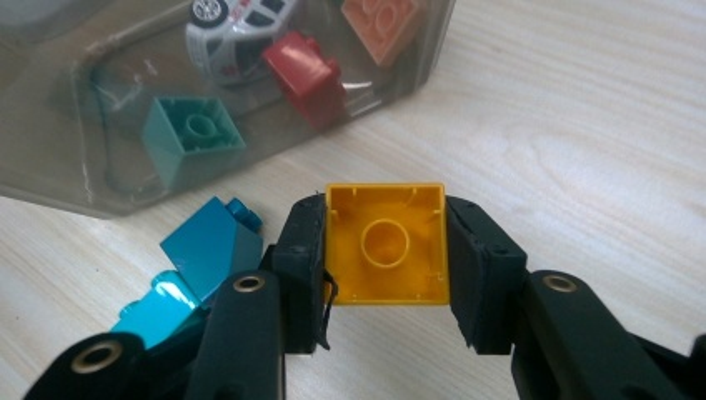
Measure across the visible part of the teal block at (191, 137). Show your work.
True size ≈ 3.8 cm
Edge pixels: (174, 99), (209, 176)
Apparent size = √((209 - 174)² + (176 - 99)²) = 85 px
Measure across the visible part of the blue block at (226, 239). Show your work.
True size ≈ 3.9 cm
Edge pixels: (180, 274), (256, 217)
Apparent size = √((256 - 180)² + (274 - 217)²) = 95 px
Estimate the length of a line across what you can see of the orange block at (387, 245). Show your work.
True size ≈ 3.0 cm
Edge pixels: (387, 185), (387, 302)
Apparent size = 302 - 185 = 117 px
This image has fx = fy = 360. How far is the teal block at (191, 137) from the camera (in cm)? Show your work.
Distance = focal length · true size / apparent size = 360 · 3.8 / 85 = 16.1 cm
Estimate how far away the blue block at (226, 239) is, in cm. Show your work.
Distance = focal length · true size / apparent size = 360 · 3.9 / 95 = 14.8 cm
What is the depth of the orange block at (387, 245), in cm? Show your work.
Distance = focal length · true size / apparent size = 360 · 3.0 / 117 = 9.2 cm
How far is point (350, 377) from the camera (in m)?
0.147
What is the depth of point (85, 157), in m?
0.198
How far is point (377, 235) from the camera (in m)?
0.096
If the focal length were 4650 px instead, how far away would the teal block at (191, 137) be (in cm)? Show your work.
Distance = focal length · true size / apparent size = 4650 · 3.8 / 85 = 207.9 cm
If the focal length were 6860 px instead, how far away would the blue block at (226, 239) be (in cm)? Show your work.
Distance = focal length · true size / apparent size = 6860 · 3.9 / 95 = 281.6 cm
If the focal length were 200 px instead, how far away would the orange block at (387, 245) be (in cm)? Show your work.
Distance = focal length · true size / apparent size = 200 · 3.0 / 117 = 5.1 cm
